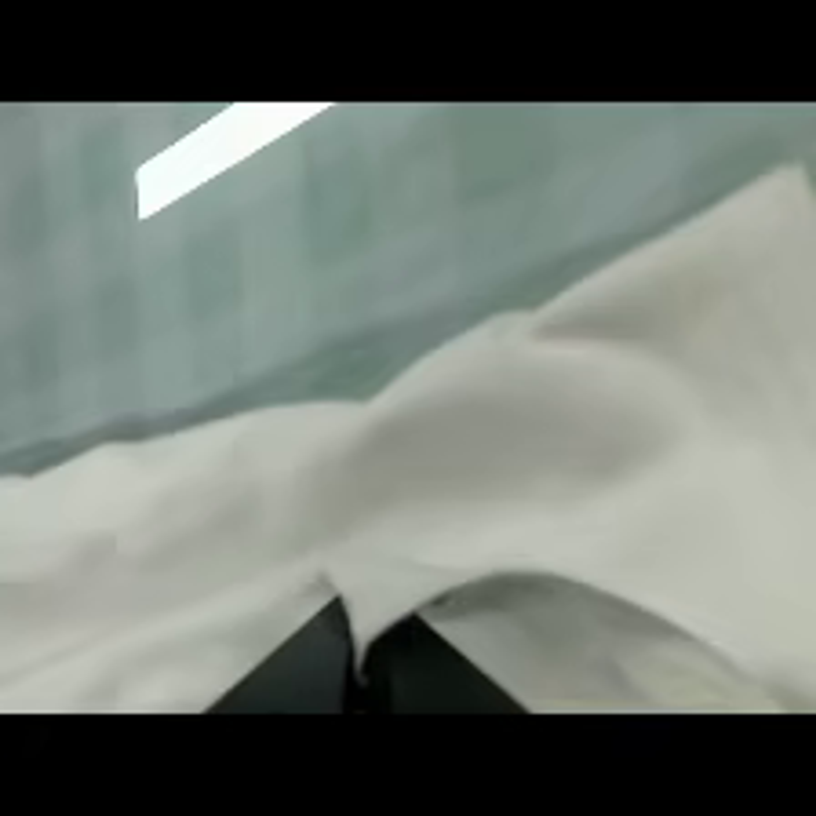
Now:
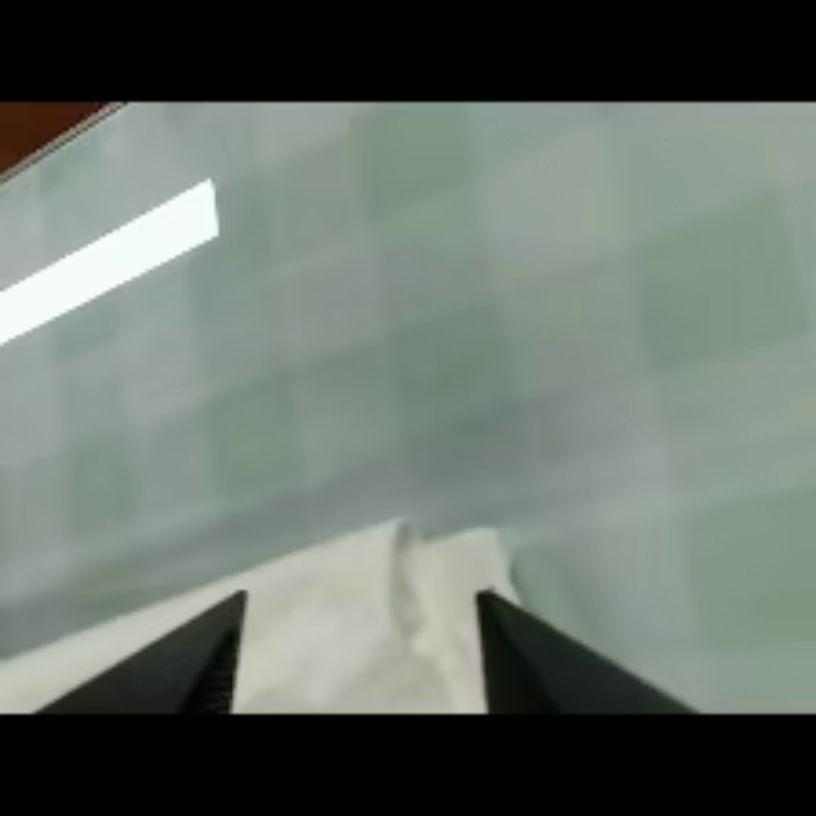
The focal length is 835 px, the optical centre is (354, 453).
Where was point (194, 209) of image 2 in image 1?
out of view
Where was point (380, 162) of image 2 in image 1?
out of view
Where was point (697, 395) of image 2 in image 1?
out of view
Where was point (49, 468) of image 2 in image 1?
[279, 219]
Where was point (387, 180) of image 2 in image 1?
out of view
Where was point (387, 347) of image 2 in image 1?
out of view
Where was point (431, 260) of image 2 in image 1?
out of view
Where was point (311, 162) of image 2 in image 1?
out of view
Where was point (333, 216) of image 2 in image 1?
out of view
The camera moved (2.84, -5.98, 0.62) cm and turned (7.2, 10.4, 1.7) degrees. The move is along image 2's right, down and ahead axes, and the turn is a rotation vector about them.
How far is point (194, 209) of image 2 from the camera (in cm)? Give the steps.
Match in image 1: out of view, so can't triangulate
Depth by eye ≈ 31.7 cm
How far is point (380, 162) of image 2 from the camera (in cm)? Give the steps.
Match in image 1: out of view, so can't triangulate
Depth by eye ≈ 27.4 cm
